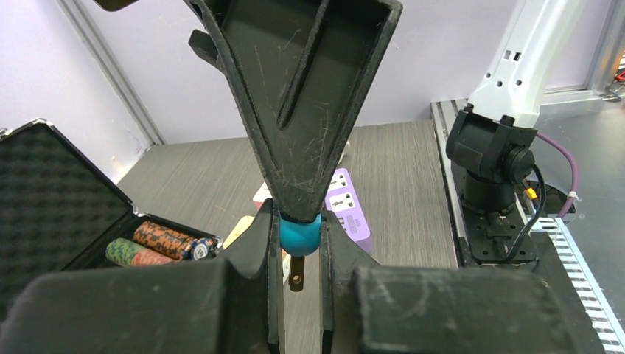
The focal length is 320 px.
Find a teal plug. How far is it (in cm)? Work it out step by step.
Location: (300, 235)
Edge pixels: (300, 223), (302, 256)
Span in pixels = sqrt((302 - 300)**2 + (256 - 223)**2) = 33 px
True span ~ 1.3 cm
Distance from the camera = focal length * true span / span in pixels = 320 * 1.3 / 33 = 12.6 cm
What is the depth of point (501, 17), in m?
0.566
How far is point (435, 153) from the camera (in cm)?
56.9
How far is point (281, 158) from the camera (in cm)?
11.1
